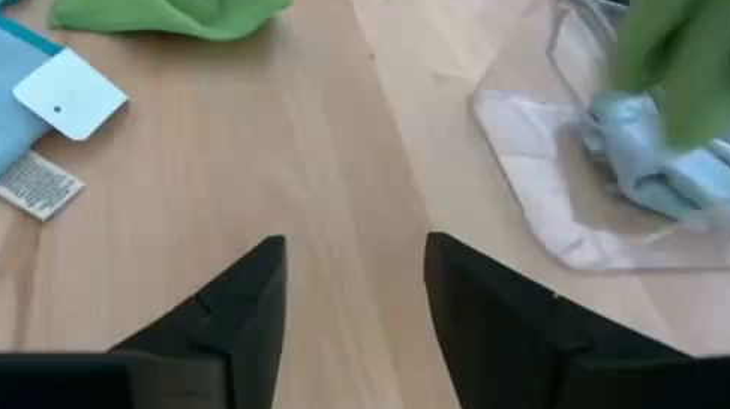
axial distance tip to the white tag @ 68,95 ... 11.7 centimetres
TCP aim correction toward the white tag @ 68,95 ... left by 11.8 centimetres; up by 1.1 centimetres
